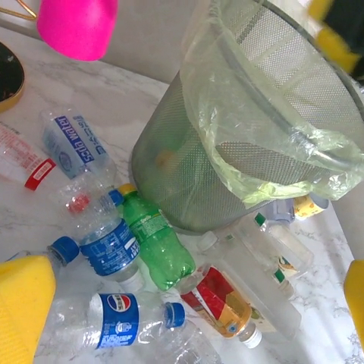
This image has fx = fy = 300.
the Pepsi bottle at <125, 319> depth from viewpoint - 33 cm.
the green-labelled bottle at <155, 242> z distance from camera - 40 cm.
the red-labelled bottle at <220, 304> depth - 40 cm.
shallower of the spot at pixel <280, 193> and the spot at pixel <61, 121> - The spot at pixel <280, 193>.
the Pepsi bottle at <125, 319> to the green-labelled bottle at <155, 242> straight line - 10 cm.
